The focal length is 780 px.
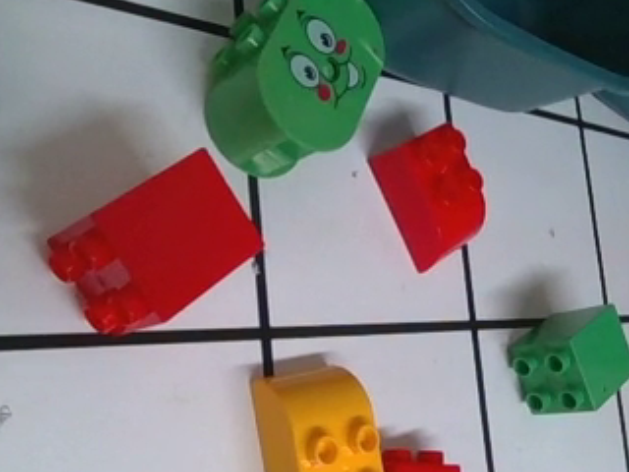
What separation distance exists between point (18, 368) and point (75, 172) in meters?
0.056

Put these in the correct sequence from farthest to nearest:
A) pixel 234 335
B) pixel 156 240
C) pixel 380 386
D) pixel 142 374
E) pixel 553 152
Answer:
pixel 553 152 > pixel 380 386 > pixel 234 335 > pixel 142 374 > pixel 156 240

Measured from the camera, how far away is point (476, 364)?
304 mm

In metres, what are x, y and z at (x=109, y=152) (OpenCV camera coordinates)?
(-0.058, -0.023, 0.229)

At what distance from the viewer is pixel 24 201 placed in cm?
21.1

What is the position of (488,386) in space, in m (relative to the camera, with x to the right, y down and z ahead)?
(0.070, 0.060, 0.305)

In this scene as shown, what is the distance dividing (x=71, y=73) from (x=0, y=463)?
0.107m

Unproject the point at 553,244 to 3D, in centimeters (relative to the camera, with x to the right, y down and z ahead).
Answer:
(11.0, 0.4, 35.2)

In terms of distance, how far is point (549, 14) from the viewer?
1.164 feet

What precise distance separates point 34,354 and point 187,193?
0.057m

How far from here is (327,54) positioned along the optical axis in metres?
0.245

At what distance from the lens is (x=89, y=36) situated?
233mm

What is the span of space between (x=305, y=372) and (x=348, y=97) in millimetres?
89

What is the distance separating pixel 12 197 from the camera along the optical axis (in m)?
0.210

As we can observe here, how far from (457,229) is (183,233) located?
0.121 m

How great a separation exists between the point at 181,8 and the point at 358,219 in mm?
92

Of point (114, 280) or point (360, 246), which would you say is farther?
point (360, 246)

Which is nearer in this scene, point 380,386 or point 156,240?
point 156,240

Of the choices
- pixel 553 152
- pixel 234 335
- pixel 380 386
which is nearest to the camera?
pixel 234 335

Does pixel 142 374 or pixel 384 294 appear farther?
pixel 384 294

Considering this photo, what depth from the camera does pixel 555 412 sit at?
308mm

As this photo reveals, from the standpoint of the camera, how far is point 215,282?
20.4 centimetres

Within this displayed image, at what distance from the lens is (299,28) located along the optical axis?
24.0 centimetres
